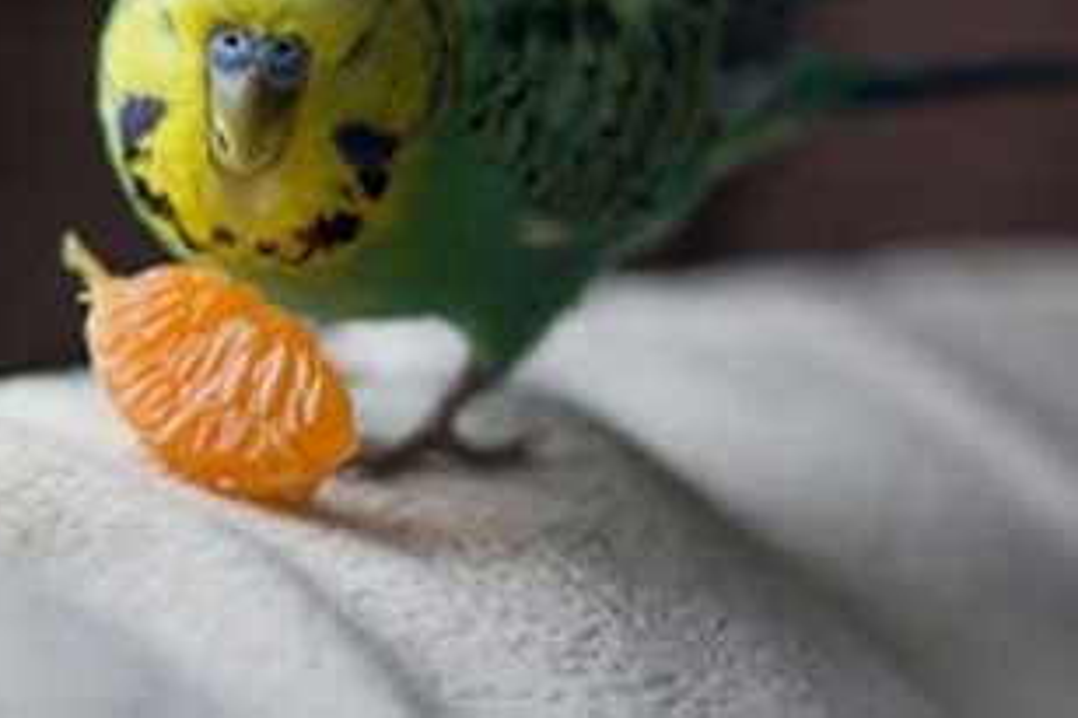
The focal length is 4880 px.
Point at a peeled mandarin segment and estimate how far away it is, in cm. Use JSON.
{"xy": [218, 380], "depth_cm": 42.6}
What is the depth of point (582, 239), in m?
0.499
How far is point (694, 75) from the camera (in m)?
0.519
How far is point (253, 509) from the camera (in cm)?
42.2
